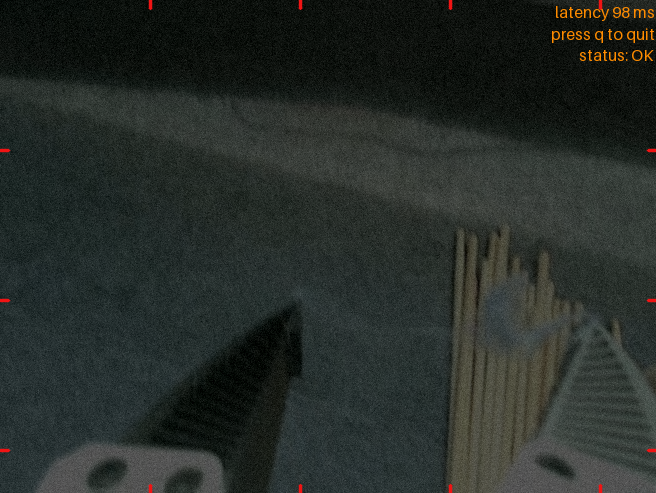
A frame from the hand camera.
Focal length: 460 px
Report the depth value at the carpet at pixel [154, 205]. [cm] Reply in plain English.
Maybe 30.3 cm.
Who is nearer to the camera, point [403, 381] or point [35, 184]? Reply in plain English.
Looks like point [403, 381].
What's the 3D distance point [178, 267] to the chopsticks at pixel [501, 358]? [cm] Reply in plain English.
approx 19.9 cm
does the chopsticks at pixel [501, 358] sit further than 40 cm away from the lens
No
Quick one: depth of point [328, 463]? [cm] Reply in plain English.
Around 25.6 cm.
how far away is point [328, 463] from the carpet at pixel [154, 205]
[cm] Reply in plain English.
Just about 19.1 cm.
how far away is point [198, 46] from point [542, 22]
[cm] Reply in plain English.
Estimated: 23.6 cm.
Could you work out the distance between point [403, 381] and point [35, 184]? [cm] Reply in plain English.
Somewhere around 27.4 cm.
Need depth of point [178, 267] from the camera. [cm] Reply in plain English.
Depth: 29.1 cm.
